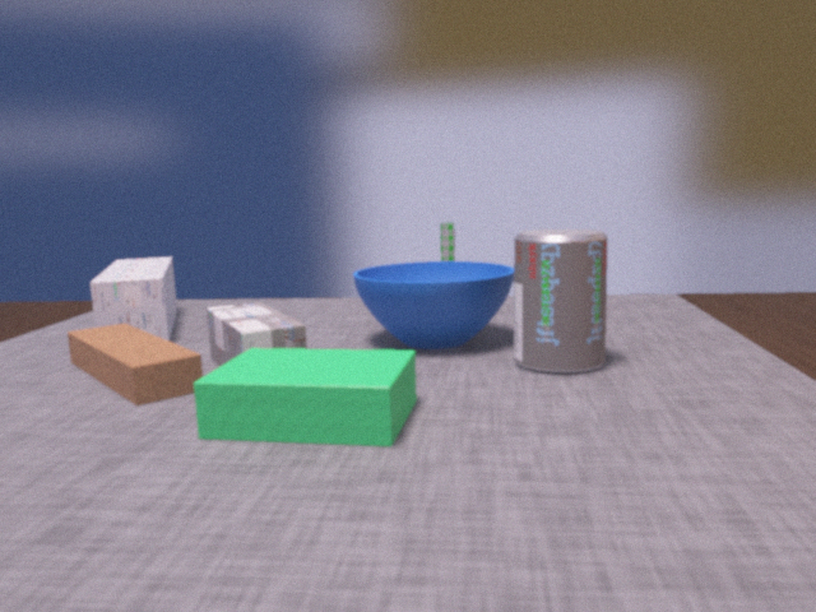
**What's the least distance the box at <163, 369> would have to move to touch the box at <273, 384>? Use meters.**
About 0.045 metres.

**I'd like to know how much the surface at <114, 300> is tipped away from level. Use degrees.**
About 90°.

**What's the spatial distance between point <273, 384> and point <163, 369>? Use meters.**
About 0.137 metres.

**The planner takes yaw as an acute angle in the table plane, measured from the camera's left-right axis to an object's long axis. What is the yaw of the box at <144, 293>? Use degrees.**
About 74°.

